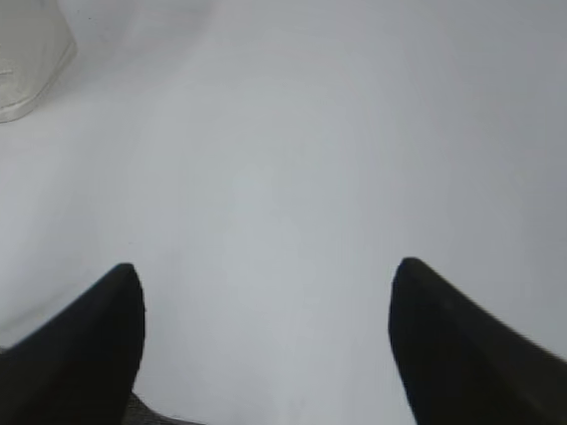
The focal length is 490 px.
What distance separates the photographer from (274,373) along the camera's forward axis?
1.079ft

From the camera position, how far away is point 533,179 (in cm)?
42.1

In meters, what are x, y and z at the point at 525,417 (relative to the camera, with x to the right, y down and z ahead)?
(0.031, 0.026, 0.065)

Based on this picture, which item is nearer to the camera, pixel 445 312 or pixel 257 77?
pixel 445 312

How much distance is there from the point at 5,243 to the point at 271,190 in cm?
21.4

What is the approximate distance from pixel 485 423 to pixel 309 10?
0.555 metres

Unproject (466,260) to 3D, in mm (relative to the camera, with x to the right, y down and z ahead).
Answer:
(139, 36, 376)

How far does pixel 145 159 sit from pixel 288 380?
0.228 metres

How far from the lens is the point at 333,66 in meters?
0.506

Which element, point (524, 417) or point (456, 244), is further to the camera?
point (456, 244)

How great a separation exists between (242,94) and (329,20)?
153 mm

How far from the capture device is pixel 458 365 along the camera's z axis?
8.6 cm

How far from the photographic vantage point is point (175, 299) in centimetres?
35.7

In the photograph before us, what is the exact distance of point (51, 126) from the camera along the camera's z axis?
0.455 metres

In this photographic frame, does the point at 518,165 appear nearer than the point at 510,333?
No

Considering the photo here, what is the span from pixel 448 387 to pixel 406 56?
18.82 inches

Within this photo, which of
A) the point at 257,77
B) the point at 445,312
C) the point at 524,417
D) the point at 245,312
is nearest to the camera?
the point at 524,417

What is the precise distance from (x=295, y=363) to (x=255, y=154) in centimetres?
18.9

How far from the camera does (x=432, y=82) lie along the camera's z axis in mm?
492

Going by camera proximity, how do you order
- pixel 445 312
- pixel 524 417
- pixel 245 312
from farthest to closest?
pixel 245 312
pixel 445 312
pixel 524 417

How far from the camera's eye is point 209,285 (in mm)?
363

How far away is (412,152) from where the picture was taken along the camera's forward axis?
0.439m

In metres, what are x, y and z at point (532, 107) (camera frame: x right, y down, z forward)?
(0.237, -0.100, 0.471)
